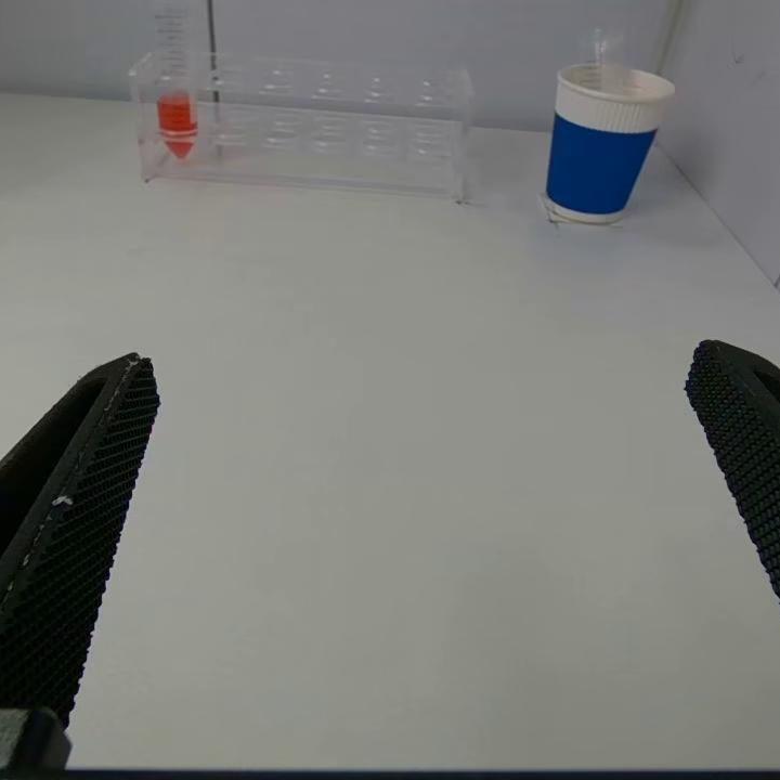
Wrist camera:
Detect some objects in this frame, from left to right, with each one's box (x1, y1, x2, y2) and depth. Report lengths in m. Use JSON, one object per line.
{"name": "clear test tube rack", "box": [130, 52, 472, 203], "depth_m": 0.623}
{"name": "plastic centrifuge tube", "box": [155, 0, 198, 158], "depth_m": 0.495}
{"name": "blue paper cup", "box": [545, 65, 675, 224], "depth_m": 0.462}
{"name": "plastic centrifuge tube", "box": [576, 28, 630, 94], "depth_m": 0.495}

